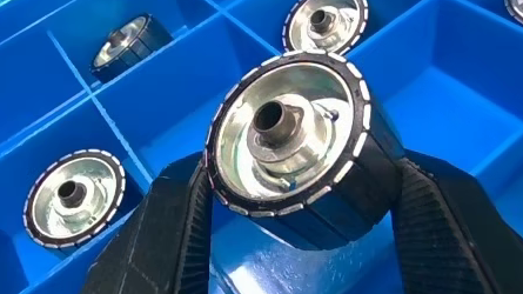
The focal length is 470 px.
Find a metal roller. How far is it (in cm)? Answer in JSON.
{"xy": [302, 152], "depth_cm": 8.0}
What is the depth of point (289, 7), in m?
0.19
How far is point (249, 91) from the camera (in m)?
0.10
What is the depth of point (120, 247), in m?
0.07
